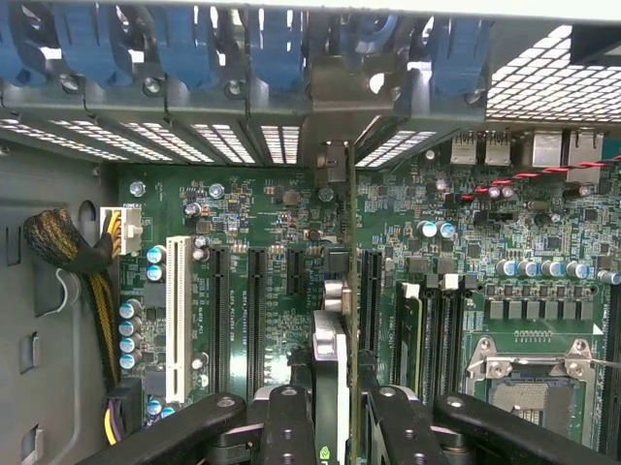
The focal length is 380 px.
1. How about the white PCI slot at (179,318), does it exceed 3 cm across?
no
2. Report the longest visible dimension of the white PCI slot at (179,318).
8.6 cm
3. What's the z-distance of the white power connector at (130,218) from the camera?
18.8 cm
